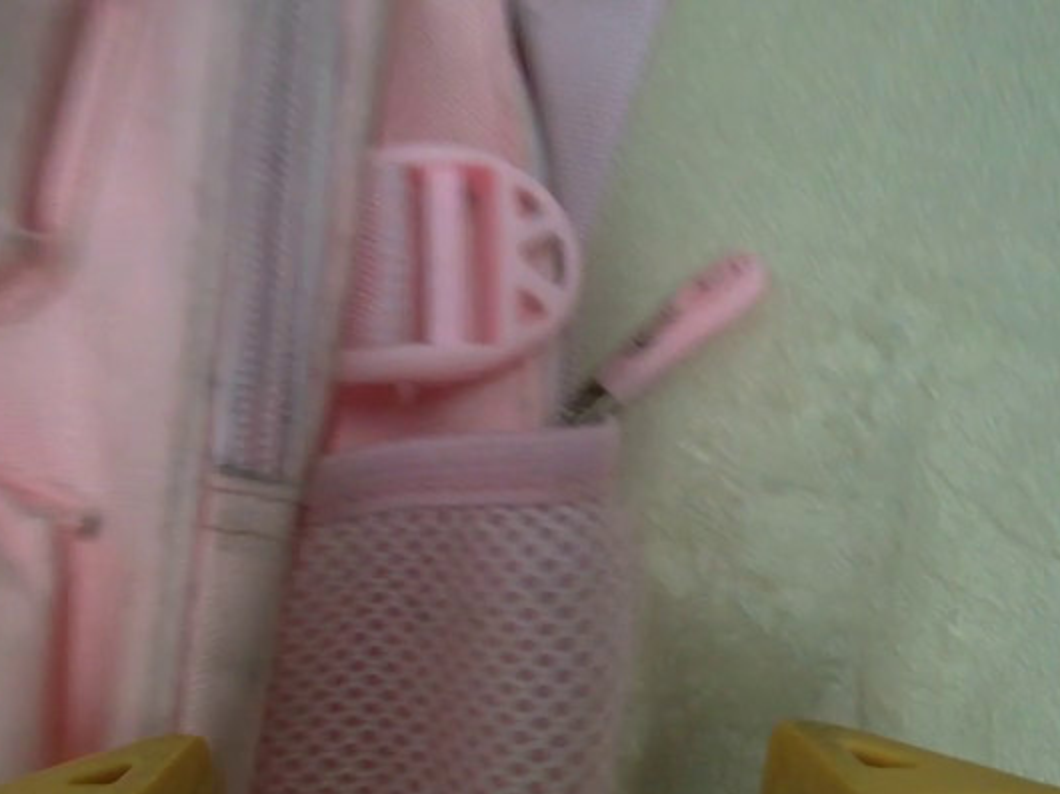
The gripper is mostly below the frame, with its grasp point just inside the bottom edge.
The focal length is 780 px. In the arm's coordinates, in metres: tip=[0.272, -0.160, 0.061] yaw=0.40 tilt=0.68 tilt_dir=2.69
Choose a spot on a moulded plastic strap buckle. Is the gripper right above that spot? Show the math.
Moulded plastic strap buckle: at (455, 271)
Spot straight below the gripper: (608, 683)
Offset right in the picture ~ -0.011 m
Offset up in the picture ~ 0.064 m
Picture right, in the arm's axes = (cos(yaw), sin(yaw)) = (cos(0.40), sin(0.40)) = (0.921, 0.389)
Picture up, in the arm's axes = (-sin(yaw), cos(yaw)) = (-0.389, 0.921)
Move = offset right * picture right + offset up * picture up = -0.011 * (0.921, 0.389) + 0.064 * (-0.389, 0.921) = (-0.035, 0.055) m
Target = tip + move = (0.272, -0.160) + (-0.035, 0.055) = (0.237, -0.105) m
Distance to move = sqrt((-0.035)**2 + 0.055**2) = 0.065 m
Lined up (within 0.02 m)? 0.065 >= 0.02, so no
